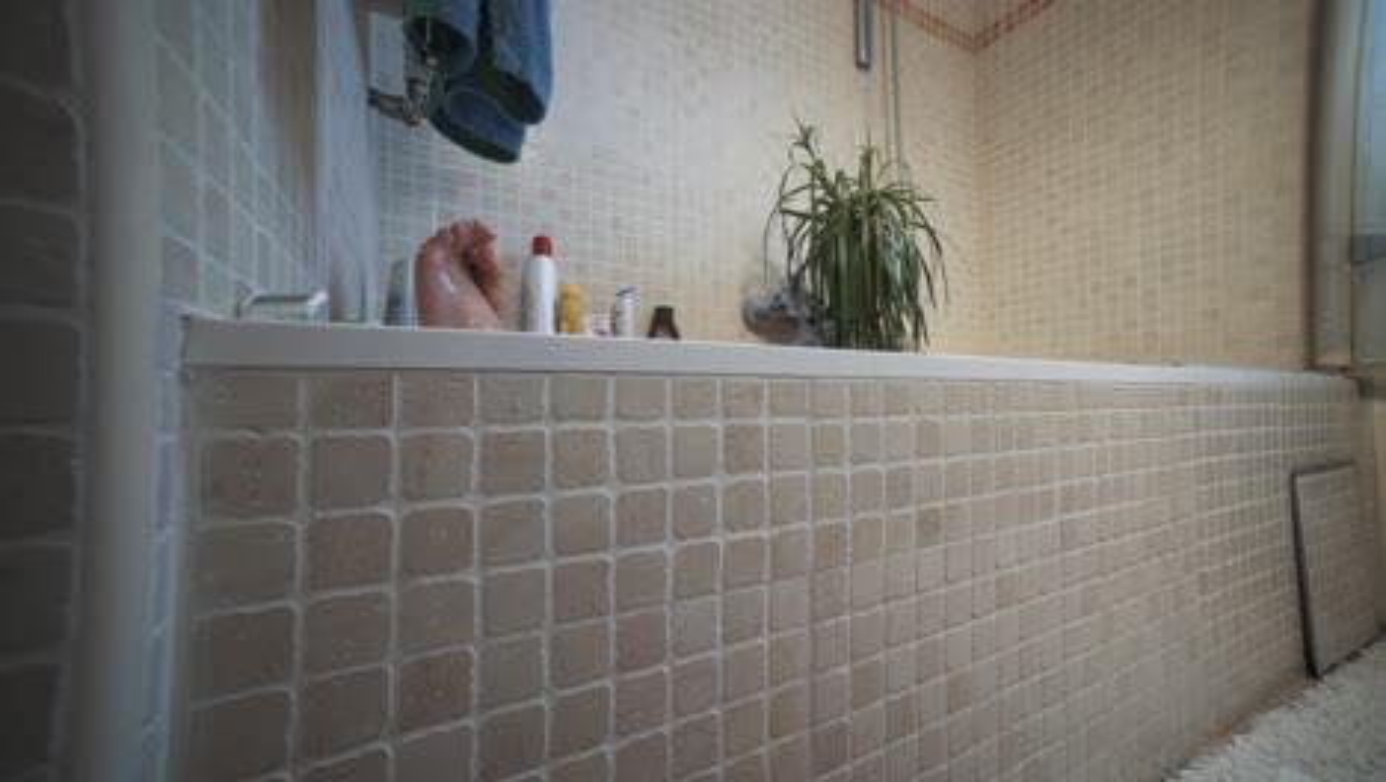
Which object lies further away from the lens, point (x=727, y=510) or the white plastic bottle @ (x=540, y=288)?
The white plastic bottle @ (x=540, y=288)

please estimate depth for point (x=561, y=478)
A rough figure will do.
52 cm

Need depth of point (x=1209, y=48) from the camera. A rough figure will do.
155 cm

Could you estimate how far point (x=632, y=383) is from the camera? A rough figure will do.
55 cm

